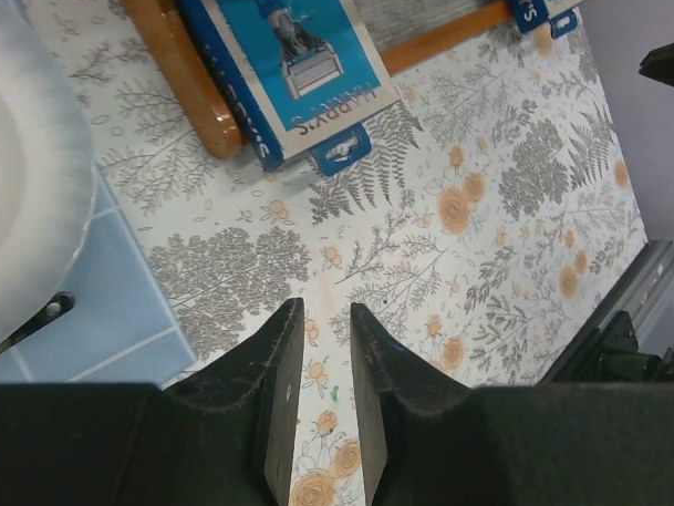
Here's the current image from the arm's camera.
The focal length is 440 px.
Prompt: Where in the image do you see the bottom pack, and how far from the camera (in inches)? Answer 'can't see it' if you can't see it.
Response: (289, 66), 11.0 inches

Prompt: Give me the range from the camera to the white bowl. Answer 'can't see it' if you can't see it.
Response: Roughly 8.6 inches

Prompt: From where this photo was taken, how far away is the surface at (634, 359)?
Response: Roughly 21.2 inches

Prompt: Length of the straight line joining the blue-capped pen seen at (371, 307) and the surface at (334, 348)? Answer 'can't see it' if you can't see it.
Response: can't see it

